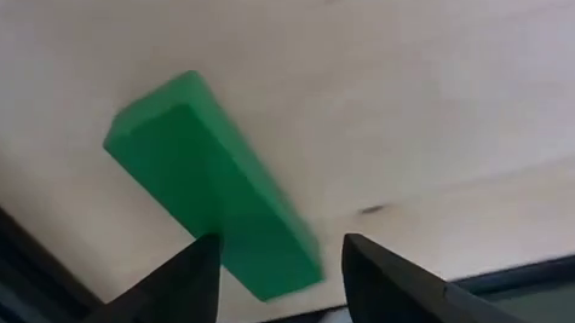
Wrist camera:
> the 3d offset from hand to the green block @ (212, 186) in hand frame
Left: 2.0 cm; up: 1.9 cm; forward: 0.2 cm.
